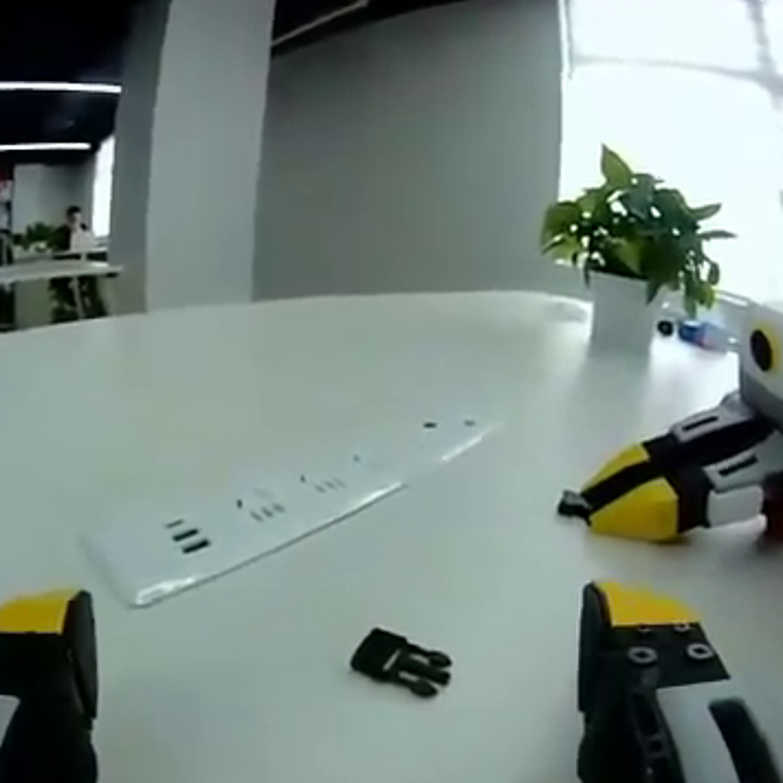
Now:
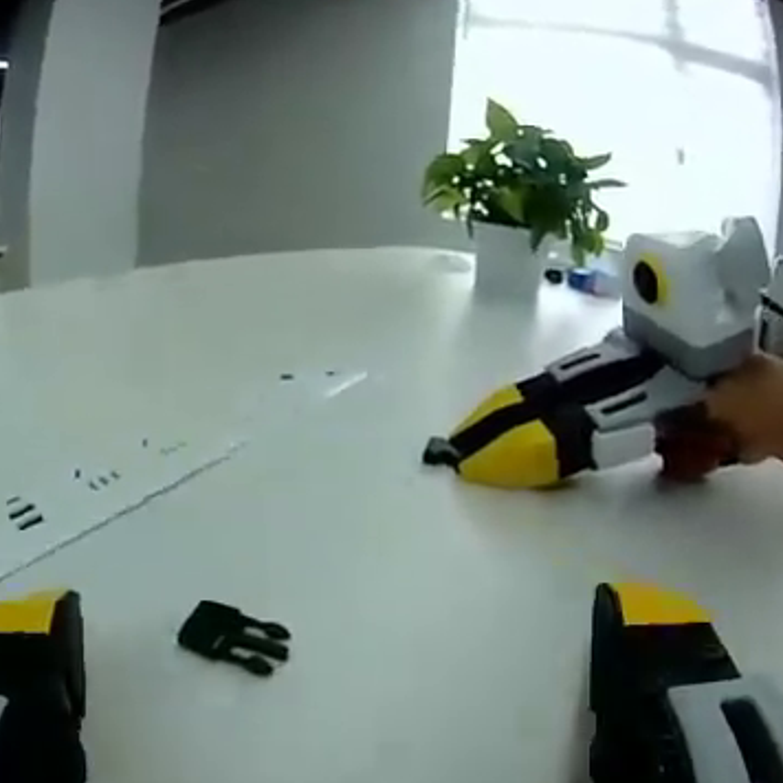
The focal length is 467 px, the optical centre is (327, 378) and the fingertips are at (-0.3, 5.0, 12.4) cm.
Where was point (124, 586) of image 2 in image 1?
[295, 610]
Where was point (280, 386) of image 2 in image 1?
[421, 432]
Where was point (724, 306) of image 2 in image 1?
out of view
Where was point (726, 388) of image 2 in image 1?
out of view
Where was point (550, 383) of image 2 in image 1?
[674, 444]
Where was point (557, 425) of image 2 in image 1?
[680, 484]
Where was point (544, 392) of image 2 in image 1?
[668, 452]
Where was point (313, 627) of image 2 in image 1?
[469, 656]
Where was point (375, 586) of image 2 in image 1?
[520, 624]
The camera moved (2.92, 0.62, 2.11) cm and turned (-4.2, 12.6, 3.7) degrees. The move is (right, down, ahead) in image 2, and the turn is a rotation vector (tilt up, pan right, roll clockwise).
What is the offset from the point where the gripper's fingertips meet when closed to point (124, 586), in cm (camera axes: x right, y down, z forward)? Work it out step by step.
In image 1: (295, 610)
Lens distortion: too large to triangulate
Depth by eye ≈ 14.6 cm
Right of the camera ≈ -7.4 cm
Down from the camera ≈ 7.5 cm
Offset = (right, down, depth) − fingertips = (-7.4, 7.5, 14.6) − (-0.3, 5.0, 12.4) = (-7.1, 2.5, 2.2) cm
Between the fingers? no
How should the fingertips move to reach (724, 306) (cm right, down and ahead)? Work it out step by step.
In image 1: out of view, so can't triangulate
Depth by eye ≈ 15.6 cm
Right of the camera ≈ 18.5 cm
Down from the camera ≈ -3.4 cm
Offset = (right, down, depth) − fingertips = (18.5, -3.4, 15.6) − (-0.3, 5.0, 12.4) = (18.8, -8.4, 3.2) cm
Between the fingers? no
